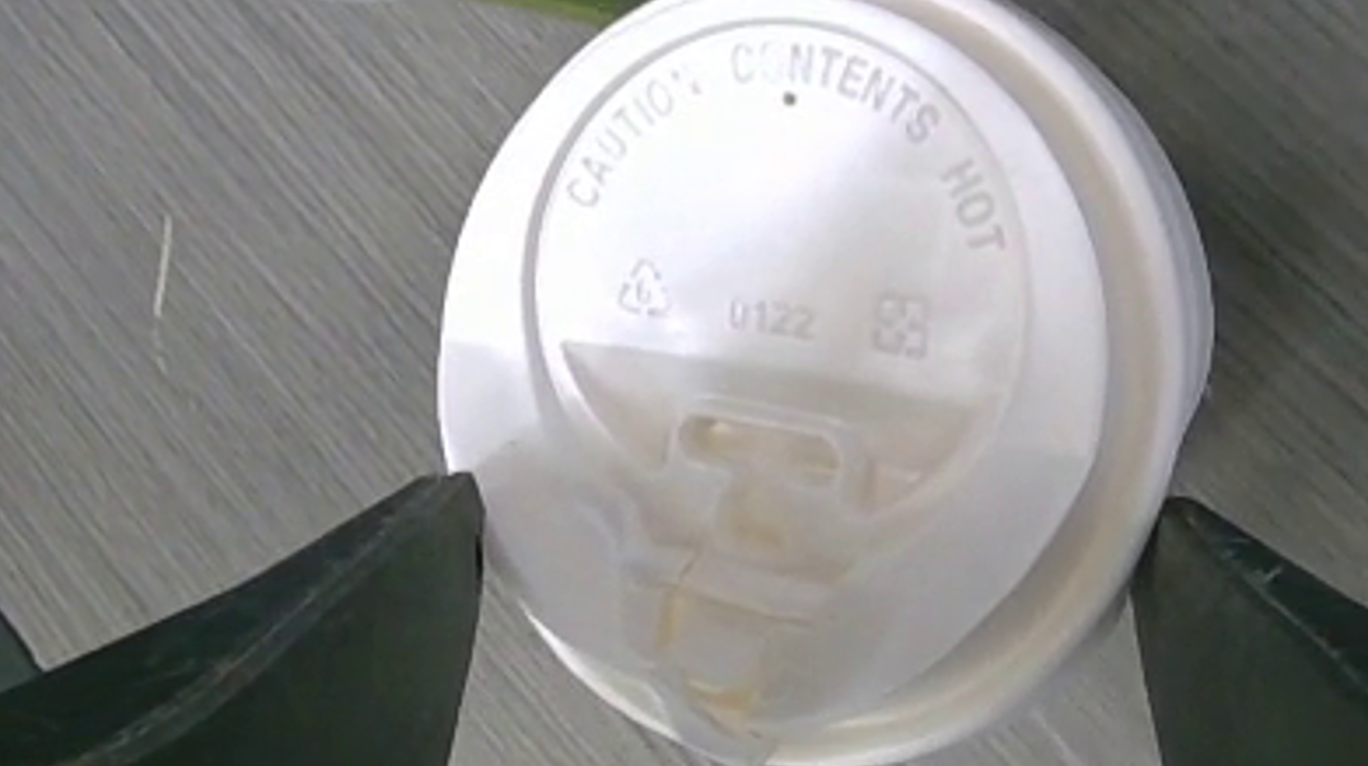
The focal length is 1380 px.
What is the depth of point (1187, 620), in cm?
13.0
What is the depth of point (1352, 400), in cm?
23.4
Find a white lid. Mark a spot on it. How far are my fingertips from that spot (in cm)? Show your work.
Where the fingertips would meet: at (801, 535), depth: about 14.9 cm
White lid: at (778, 337), depth: about 14.4 cm
Ahead = object depth - fingertip depth = 14.4 - 14.9 = -0.5 cm
Right of the fingertips: about -0.2 cm
Down from the fingertips: about -2.1 cm
Total distance = sqrt(ahead^2 + right^2 + down^2) = sqrt((-0.5)^2 + (-0.2)^2 + (-2.1)^2) = 2.2 cm
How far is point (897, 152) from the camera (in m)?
0.139
